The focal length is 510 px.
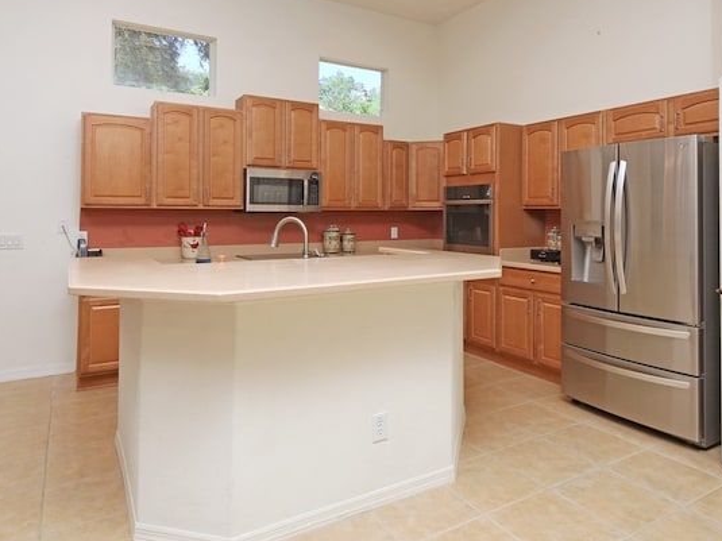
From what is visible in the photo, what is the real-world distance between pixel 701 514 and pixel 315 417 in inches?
65.6

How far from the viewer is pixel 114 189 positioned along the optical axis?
3835mm

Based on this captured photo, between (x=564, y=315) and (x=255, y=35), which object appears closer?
(x=564, y=315)

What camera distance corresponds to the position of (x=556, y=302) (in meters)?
3.93

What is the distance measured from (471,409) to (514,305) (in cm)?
122

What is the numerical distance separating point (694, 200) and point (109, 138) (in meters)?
3.86

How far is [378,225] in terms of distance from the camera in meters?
5.55

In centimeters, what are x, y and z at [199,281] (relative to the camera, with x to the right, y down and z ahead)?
(-56, 4, 175)

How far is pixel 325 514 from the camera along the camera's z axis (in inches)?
81.9

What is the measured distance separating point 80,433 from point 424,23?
525 centimetres

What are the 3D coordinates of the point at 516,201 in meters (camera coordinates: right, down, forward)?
(1.38, -0.61, 4.62)

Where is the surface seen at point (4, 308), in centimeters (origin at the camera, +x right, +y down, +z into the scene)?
(-271, 29, 379)

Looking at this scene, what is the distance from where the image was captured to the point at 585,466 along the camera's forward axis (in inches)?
104

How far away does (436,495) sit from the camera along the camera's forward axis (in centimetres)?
232

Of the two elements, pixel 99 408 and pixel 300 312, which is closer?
pixel 300 312

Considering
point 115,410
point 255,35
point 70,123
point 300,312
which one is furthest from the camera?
point 255,35

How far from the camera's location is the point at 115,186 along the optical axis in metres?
3.84

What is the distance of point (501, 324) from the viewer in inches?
174

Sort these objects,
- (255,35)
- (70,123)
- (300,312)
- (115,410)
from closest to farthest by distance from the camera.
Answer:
(300,312) < (115,410) < (70,123) < (255,35)

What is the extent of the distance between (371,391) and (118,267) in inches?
48.3

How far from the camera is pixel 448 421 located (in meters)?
2.43

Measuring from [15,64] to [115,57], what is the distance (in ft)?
2.42

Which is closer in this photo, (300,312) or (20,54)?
(300,312)
